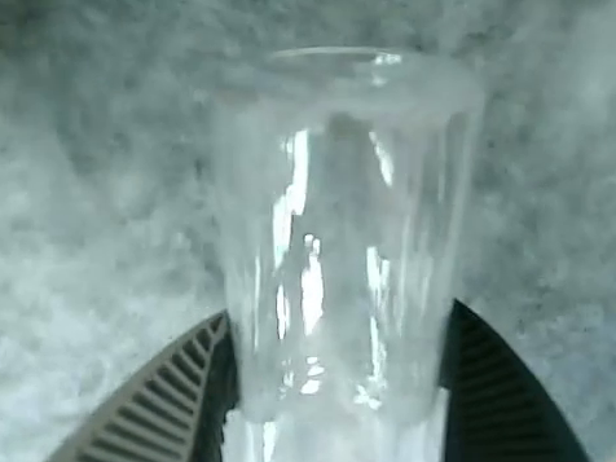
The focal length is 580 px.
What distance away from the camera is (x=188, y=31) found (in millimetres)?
125

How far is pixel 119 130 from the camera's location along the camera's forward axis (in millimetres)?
132

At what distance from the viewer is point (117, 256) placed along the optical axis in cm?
14.7

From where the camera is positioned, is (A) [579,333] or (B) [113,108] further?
(A) [579,333]

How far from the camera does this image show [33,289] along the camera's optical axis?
14.8 centimetres

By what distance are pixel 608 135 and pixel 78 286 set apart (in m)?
0.14

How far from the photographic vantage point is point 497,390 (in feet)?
0.37

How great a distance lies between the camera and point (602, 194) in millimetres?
152

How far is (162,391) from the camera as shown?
114 mm

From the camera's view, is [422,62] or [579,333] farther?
[579,333]

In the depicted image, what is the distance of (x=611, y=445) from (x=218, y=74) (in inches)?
7.22

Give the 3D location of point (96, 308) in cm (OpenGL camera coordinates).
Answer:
(-5.5, -2.0, -15.3)

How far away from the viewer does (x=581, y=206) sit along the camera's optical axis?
0.15 m

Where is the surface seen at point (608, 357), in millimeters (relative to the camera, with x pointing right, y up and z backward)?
(95, -40, -181)

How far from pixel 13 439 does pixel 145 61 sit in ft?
0.39

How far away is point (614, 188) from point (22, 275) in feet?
0.50

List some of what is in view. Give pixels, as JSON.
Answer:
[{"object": "clear bottle", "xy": [344, 269]}]

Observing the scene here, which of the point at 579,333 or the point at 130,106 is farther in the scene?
the point at 579,333
